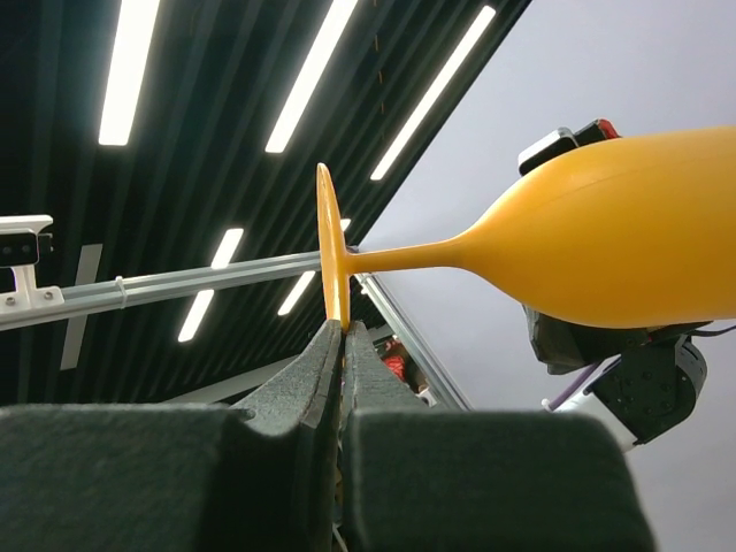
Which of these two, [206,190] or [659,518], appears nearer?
[659,518]

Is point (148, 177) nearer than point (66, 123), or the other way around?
point (66, 123)

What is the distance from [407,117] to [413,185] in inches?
75.56

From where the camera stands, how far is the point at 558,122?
0.661 metres

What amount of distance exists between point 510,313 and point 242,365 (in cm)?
350.6

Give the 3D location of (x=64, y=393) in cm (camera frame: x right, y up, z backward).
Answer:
(-187.1, -75.3, -276.3)

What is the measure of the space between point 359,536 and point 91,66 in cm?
185.8

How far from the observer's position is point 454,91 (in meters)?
2.677

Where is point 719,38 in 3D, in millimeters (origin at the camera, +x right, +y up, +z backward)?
(420, 278, -526)

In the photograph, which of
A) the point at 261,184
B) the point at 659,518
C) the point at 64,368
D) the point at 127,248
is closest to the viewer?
the point at 659,518

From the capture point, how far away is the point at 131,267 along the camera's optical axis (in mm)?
2205

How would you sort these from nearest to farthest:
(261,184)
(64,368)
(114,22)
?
(114,22)
(261,184)
(64,368)

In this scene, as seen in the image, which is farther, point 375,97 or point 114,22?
point 375,97

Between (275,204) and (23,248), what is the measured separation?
6.644 feet

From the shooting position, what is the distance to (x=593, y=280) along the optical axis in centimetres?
12.2

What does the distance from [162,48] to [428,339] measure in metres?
1.419

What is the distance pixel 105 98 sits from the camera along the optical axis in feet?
4.980

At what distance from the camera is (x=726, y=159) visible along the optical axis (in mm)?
109

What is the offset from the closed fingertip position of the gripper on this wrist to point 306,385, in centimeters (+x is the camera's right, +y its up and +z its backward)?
(-0.5, -0.3, 6.0)

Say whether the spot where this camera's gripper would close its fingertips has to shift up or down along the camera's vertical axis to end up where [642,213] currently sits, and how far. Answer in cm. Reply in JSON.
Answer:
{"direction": "up", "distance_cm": 3.5}

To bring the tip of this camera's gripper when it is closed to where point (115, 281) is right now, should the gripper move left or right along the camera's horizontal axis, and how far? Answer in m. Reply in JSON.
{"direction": "left", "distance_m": 0.345}

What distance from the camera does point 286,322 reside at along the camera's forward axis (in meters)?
3.790

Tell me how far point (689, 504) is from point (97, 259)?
2236mm

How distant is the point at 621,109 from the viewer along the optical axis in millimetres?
604

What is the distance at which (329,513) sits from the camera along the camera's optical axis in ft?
0.243

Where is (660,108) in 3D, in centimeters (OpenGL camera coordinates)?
(38.4, 21.3, -57.4)

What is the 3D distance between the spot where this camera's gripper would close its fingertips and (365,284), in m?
0.798
